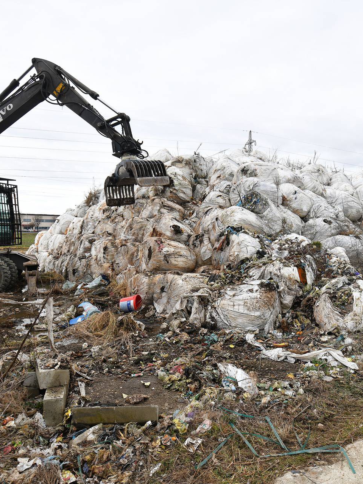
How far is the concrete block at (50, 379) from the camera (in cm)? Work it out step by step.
Edge pixels: (37, 378), (69, 378)
Actual size: about 27.9 cm
Apparent size = 69 - 37 = 32 px
Focal length: about 360 px
Depth = focal length * actual size / apparent size = 360 * 27.9 / 32 = 313.9 cm
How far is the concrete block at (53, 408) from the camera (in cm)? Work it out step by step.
Edge pixels: (56, 386), (51, 426)
Actual size: about 31.2 cm
Apparent size = sqrt((56 - 51)^2 + (426 - 386)^2) = 40 px
Depth = focal length * actual size / apparent size = 360 * 31.2 / 40 = 280.8 cm
